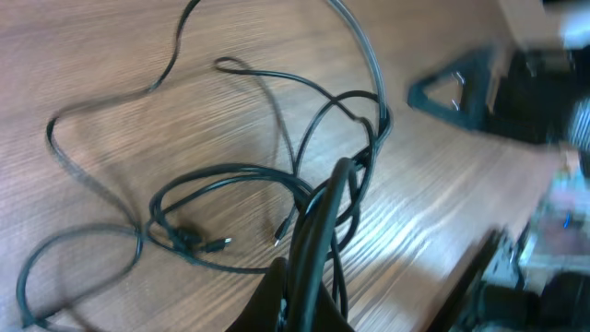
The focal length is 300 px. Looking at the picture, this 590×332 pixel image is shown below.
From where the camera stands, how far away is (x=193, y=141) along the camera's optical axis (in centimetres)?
27.0

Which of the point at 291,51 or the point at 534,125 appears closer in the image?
the point at 534,125

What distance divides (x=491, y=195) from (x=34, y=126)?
0.621 metres

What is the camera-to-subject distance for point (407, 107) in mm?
436

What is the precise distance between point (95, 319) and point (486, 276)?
0.476 meters

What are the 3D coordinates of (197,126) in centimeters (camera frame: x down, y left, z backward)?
(-3.7, 9.0, -27.4)

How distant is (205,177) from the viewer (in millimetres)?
270

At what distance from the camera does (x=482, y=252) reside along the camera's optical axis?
476 millimetres

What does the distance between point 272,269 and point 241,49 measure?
10.95 inches

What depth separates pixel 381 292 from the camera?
35.5 cm

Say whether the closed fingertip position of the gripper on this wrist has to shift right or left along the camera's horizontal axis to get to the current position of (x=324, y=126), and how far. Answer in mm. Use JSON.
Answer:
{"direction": "right", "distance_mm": 35}

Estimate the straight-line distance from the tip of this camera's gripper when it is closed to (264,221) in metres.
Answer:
0.200

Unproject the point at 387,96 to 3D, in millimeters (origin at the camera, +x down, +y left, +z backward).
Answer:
(-99, -129, -418)

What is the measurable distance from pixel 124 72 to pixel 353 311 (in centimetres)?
32.7

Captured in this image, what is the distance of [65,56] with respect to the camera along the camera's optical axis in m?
0.230

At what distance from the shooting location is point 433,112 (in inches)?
8.43

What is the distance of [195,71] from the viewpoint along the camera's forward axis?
28.2 centimetres

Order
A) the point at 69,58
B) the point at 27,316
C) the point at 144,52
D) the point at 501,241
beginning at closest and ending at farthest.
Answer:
1. the point at 27,316
2. the point at 69,58
3. the point at 144,52
4. the point at 501,241

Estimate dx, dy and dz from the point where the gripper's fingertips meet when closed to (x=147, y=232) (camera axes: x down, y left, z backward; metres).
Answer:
(0.019, 0.118, -0.144)

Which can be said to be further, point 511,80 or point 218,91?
point 218,91

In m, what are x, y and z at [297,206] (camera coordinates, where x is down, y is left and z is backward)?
(0.041, -0.002, -0.313)

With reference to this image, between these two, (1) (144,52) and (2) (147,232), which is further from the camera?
(1) (144,52)

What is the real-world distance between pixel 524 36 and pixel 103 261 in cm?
87.2

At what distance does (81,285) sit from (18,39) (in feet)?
0.608

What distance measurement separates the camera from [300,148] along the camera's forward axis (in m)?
0.328

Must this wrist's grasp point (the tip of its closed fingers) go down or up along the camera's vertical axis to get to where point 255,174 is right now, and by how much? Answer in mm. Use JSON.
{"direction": "up", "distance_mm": 26}

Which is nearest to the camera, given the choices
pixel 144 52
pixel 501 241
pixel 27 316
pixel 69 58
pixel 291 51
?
pixel 27 316
